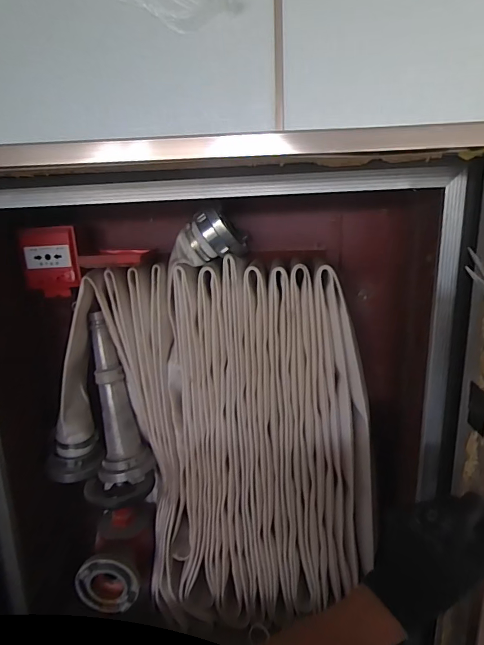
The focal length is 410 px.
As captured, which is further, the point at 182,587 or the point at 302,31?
the point at 182,587

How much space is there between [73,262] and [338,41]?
505 millimetres

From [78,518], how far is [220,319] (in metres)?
0.426

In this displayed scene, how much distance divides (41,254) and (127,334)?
0.194 meters

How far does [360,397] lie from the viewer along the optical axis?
2.168 ft

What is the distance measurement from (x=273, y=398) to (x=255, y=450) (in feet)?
0.304

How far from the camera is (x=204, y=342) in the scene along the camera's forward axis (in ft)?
2.110

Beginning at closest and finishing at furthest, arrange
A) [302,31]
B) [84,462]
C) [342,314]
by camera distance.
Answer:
[302,31] → [342,314] → [84,462]

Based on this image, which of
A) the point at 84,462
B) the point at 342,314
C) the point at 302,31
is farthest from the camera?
the point at 84,462

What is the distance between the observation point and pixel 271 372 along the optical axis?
0.657 meters

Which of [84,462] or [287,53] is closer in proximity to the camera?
[287,53]

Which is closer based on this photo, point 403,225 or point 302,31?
point 302,31

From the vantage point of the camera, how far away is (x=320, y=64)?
13.16 inches

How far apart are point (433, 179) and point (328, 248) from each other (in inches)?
9.80

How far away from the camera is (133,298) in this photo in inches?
25.00

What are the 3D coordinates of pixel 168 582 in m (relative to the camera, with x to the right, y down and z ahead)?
(-0.127, 0.447, 0.710)

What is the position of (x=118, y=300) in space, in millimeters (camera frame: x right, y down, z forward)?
(-193, -34, 646)

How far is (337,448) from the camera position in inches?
26.55

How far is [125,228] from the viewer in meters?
0.741

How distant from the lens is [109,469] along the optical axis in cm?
68.8

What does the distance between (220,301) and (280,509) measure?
372 millimetres

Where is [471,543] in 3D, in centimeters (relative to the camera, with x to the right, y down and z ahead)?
(21.4, 20.6, 38.7)

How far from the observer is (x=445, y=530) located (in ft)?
1.282
